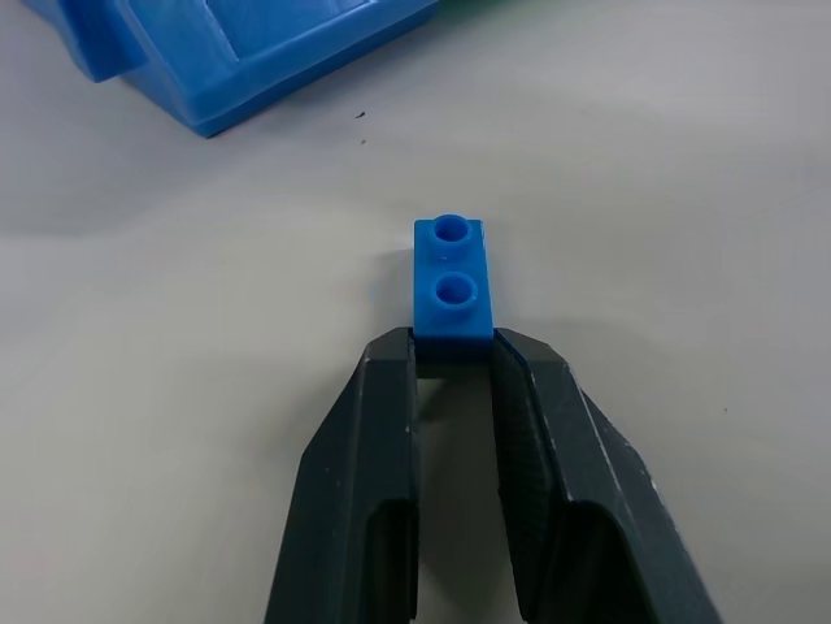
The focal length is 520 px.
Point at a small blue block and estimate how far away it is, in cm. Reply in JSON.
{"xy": [451, 291], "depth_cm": 9.9}
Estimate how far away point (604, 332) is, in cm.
11.8
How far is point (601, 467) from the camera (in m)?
0.062
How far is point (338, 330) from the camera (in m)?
0.119
